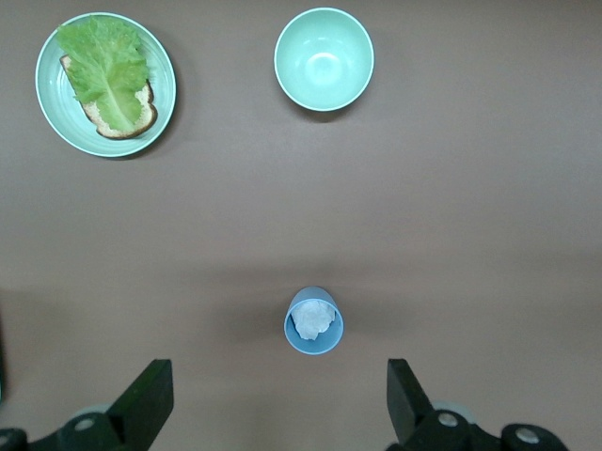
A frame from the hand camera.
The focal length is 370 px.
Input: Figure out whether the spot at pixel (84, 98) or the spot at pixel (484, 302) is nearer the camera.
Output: the spot at pixel (84, 98)
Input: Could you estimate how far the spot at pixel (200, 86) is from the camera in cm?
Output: 54.6 centimeters
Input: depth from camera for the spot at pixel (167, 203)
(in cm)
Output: 57.0 centimeters
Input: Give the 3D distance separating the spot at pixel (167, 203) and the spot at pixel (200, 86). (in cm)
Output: 18.5 centimeters
